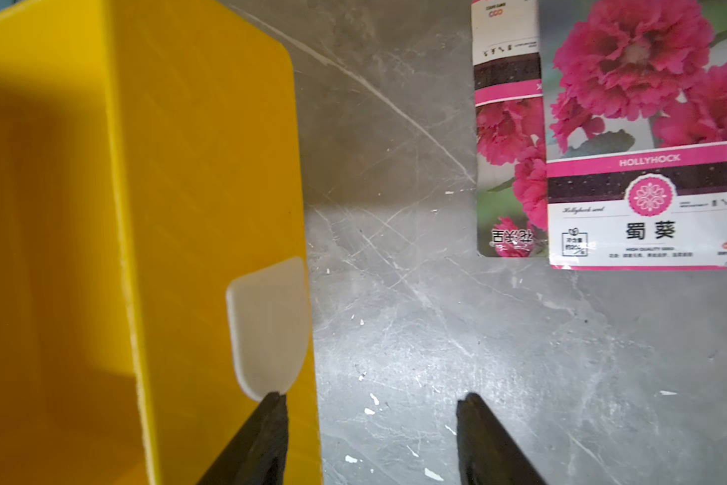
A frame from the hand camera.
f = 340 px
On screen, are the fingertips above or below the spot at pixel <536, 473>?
Above.
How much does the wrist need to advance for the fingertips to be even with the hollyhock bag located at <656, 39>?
16.2 cm.
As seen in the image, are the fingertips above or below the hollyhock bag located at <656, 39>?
Below.
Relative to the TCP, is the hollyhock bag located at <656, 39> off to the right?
Yes.
